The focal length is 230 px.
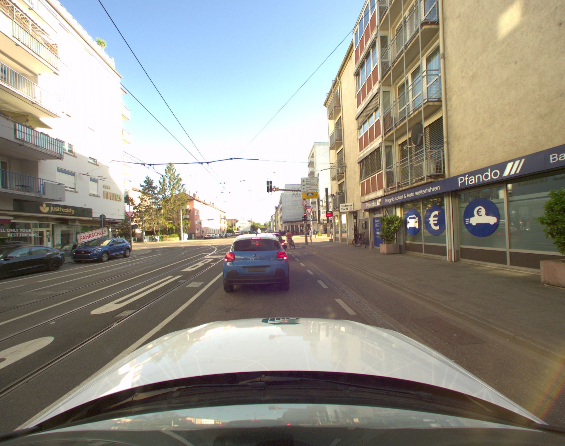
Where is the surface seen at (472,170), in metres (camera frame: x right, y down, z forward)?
(6.00, -1.64, 7.53)

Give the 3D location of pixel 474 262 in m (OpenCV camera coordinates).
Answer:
(6.16, 1.27, 7.55)

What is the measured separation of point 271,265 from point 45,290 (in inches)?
273

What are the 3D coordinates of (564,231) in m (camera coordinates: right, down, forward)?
(5.52, 0.17, 4.68)

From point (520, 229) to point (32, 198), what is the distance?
22.7 m

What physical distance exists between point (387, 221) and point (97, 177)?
2367 centimetres

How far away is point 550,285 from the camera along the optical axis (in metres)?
4.79

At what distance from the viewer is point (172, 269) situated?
999 cm

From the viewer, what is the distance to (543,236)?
5.06m

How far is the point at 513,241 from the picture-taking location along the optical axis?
6478 mm

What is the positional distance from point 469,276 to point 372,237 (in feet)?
29.0

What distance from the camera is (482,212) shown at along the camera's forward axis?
24.1 ft

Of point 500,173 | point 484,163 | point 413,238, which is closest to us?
point 500,173

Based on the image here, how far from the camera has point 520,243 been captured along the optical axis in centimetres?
633

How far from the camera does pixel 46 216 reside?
15407 millimetres

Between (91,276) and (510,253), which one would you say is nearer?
(510,253)

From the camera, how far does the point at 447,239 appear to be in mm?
8492

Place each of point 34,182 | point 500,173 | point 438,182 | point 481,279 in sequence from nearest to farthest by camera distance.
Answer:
point 481,279 → point 500,173 → point 438,182 → point 34,182

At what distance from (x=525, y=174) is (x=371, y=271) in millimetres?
4425

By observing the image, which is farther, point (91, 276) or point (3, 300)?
point (91, 276)

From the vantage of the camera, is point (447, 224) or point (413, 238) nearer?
point (447, 224)

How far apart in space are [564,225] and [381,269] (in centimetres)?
409

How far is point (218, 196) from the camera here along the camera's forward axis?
167 ft
